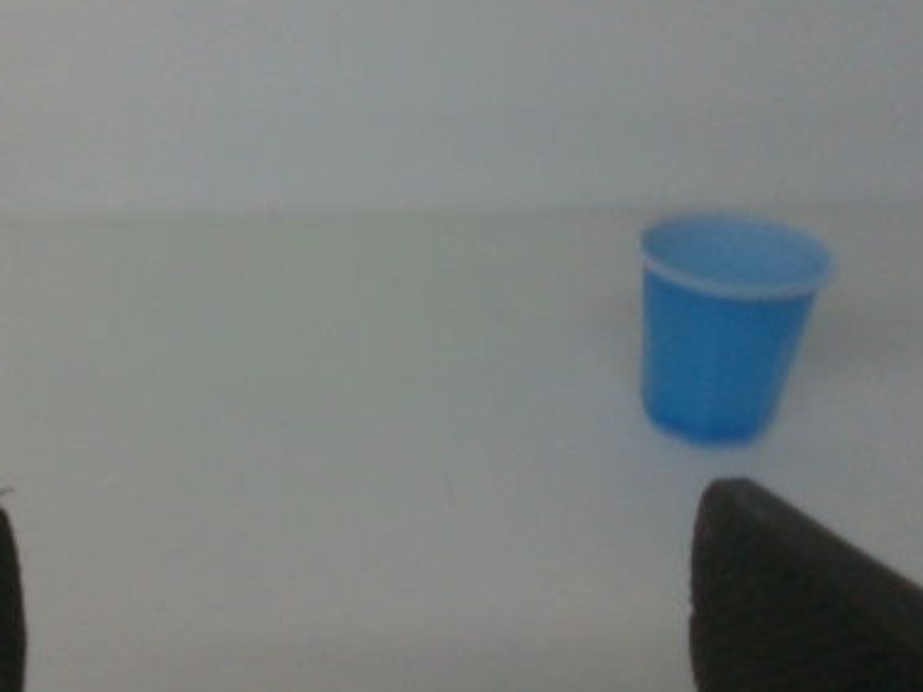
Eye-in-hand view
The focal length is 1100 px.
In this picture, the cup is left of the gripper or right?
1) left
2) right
2)
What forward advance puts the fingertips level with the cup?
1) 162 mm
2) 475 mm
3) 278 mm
3)
